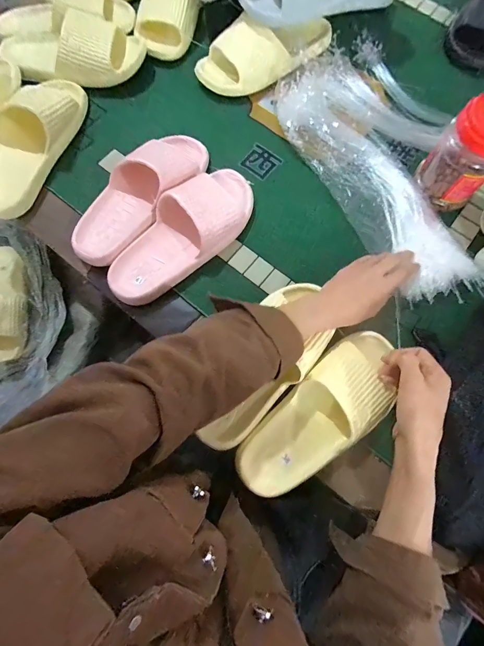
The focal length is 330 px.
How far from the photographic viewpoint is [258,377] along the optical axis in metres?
0.34

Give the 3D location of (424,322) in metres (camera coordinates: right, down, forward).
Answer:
(0.264, 0.000, 0.473)

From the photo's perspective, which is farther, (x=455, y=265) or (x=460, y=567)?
(x=455, y=265)

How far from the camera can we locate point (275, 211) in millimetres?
509

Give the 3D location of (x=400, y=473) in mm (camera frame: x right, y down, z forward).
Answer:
(168, 158, 345)

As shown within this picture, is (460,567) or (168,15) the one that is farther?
(168,15)

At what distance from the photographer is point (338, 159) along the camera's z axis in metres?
0.54

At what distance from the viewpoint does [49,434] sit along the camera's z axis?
211 millimetres

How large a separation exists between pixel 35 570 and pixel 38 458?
0.06 m

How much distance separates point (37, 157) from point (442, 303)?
2.138ft

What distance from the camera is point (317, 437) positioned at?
0.41 meters

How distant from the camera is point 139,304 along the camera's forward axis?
0.46 metres

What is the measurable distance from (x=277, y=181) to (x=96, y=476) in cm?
48.2

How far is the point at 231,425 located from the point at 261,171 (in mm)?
408

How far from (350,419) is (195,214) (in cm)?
33.1

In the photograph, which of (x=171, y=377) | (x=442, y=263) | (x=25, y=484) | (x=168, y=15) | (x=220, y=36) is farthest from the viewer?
(x=168, y=15)

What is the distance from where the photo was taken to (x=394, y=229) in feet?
1.65

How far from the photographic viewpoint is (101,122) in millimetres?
565

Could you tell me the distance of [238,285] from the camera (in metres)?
0.49

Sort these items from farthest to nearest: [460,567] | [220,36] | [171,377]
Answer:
[220,36] → [460,567] → [171,377]

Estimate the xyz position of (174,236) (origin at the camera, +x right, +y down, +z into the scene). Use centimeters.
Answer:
(-10.1, -12.9, 48.9)

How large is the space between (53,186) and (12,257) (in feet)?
0.78

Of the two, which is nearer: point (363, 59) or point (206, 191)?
point (206, 191)
